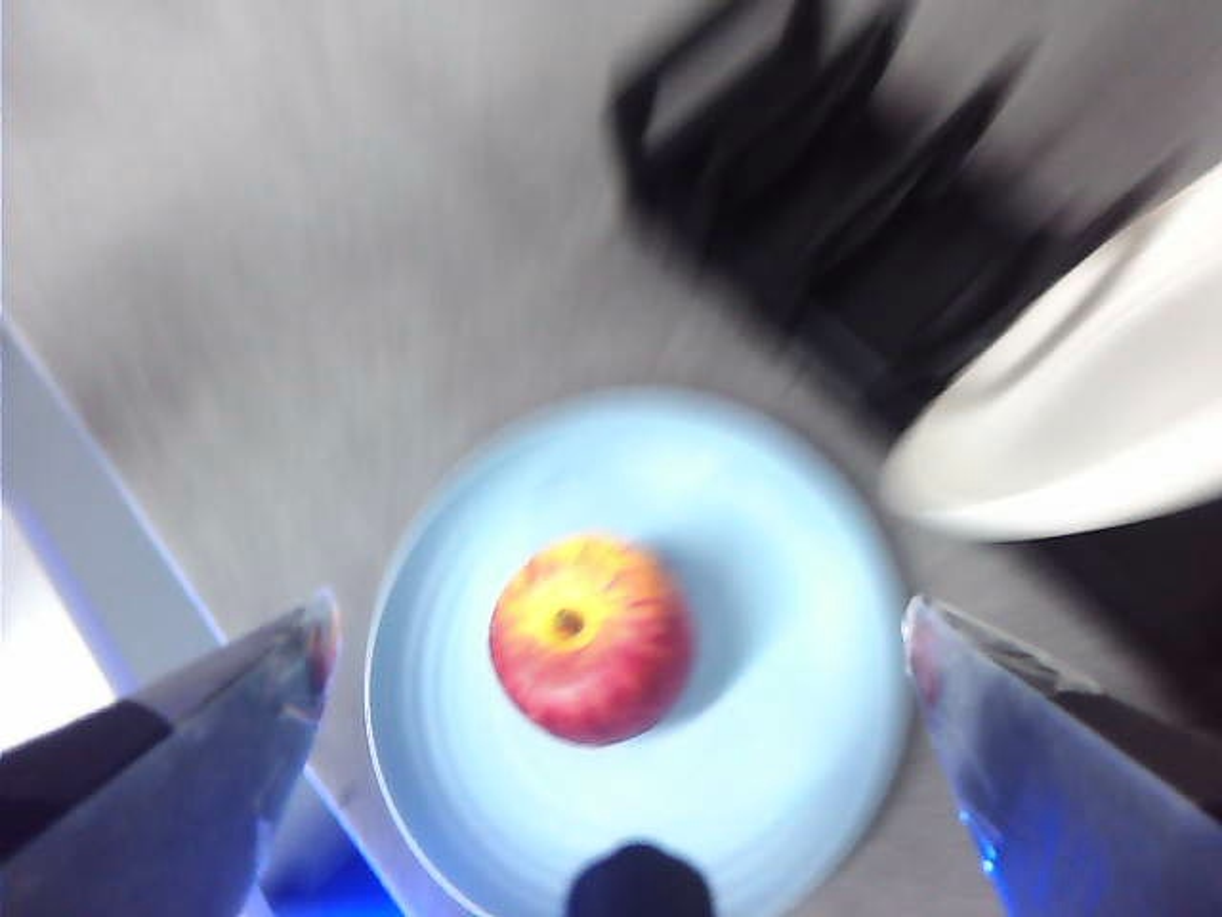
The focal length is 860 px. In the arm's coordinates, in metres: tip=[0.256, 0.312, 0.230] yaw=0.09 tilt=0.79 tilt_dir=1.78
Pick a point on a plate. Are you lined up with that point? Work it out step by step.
Plate: pixel (728, 533)
Spot straight below the gripper: (688, 770)
Offset right in the picture ≈ 0.018 m
Offset up in the picture ≈ 0.089 m
Picture right, in the arm's axes = (cos(yaw), sin(yaw)) = (cos(0.09), sin(0.09)) = (0.996, 0.090)
Picture up, in the arm's axes = (-sin(yaw), cos(yaw)) = (-0.090, 0.996)
Move = offset right × picture right + offset up × picture up = 0.018 × (0.996, 0.090) + 0.089 × (-0.090, 0.996) = (0.010, 0.090) m
New position = tip + move = (0.256, 0.312) + (0.010, 0.090) = (0.266, 0.402) m
Length of the move = √(0.010² + 0.090²) = 0.091 m
Lined up (within 0.02 m)? 0.091 ≥ 0.02, so no
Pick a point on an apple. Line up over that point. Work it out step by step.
Apple: pixel (592, 640)
Spot straight below the gripper: (688, 770)
Offset right in the picture ≈ -0.027 m
Offset up in the picture ≈ 0.033 m
Picture right, in the arm's axes = (cos(yaw), sin(yaw)) = (cos(0.09), sin(0.09)) = (0.996, 0.090)
Picture up, in the arm's axes = (-sin(yaw), cos(yaw)) = (-0.090, 0.996)
Move = offset right × picture right + offset up × picture up = -0.027 × (0.996, 0.090) + 0.033 × (-0.090, 0.996) = (-0.030, 0.030) m
New position = tip + move = (0.256, 0.312) + (-0.030, 0.030) = (0.226, 0.342) m
Length of the move = √((-0.030)² + 0.030²) = 0.042 m
Lined up to begin with (within 0.02 m)? 0.042 ≥ 0.02, so no
